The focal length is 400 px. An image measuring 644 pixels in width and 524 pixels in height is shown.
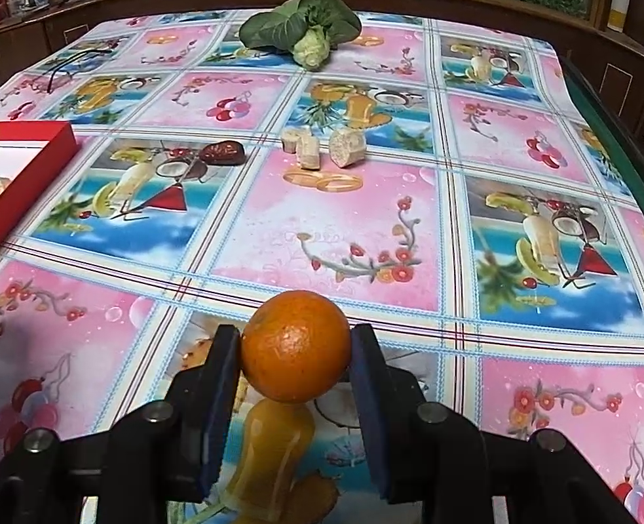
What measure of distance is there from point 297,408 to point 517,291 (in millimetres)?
137

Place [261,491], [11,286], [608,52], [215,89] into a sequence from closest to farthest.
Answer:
[261,491], [11,286], [215,89], [608,52]

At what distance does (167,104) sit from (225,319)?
0.262 metres

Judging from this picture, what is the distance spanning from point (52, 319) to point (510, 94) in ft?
1.568

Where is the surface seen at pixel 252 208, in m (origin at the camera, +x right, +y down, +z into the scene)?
(-0.044, -0.034, 0.251)

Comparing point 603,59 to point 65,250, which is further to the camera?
point 603,59

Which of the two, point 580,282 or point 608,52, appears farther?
point 608,52

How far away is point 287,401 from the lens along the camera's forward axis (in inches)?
4.35

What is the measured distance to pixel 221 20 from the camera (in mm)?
505

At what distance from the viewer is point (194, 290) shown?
0.675 feet

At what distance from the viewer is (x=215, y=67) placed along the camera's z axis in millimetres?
419

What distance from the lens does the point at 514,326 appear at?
0.639ft

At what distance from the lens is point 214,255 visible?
0.223m

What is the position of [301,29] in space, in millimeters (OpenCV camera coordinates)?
(-19, -251, 386)

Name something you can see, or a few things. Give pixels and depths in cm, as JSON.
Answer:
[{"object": "orange", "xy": [297, 343], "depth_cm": 10.4}]

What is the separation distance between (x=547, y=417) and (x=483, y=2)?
1236 mm

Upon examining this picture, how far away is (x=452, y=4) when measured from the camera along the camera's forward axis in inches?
39.36

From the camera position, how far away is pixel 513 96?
395 mm
